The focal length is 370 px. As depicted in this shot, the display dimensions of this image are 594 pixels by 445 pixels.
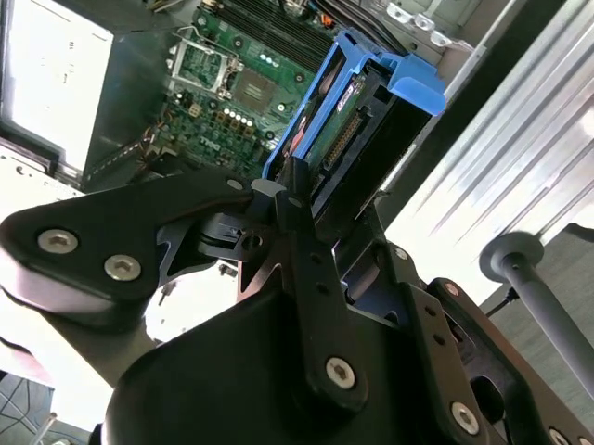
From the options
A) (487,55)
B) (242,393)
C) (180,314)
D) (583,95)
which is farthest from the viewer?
(180,314)

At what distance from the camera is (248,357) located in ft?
0.22

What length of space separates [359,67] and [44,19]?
0.26 m

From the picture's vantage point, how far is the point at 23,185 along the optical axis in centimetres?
32.8

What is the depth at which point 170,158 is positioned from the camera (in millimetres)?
408

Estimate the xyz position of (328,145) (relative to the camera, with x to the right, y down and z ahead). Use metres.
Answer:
(0.013, -0.030, 0.148)

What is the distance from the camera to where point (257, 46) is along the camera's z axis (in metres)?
0.39

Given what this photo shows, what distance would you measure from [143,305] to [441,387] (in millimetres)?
59

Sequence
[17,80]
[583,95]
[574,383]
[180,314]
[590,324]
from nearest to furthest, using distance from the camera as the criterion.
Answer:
1. [17,80]
2. [583,95]
3. [180,314]
4. [590,324]
5. [574,383]

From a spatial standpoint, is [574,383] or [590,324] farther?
[574,383]

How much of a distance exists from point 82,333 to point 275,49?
0.38 meters

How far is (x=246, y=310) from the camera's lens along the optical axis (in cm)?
7.6

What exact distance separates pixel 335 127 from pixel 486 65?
15.7 cm

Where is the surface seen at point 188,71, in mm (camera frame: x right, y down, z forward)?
(-121, -168, 413)

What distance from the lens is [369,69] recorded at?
0.450 ft

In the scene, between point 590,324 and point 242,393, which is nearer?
point 242,393

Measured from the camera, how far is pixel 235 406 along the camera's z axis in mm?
58

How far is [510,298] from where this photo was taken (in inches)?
18.35

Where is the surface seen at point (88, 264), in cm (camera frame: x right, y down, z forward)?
(-3.8, 0.8, 6.6)

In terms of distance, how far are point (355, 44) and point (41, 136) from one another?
29.4cm

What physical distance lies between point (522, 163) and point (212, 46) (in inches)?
15.24

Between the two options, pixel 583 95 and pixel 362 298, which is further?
pixel 583 95

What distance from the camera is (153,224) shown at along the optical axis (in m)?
0.08
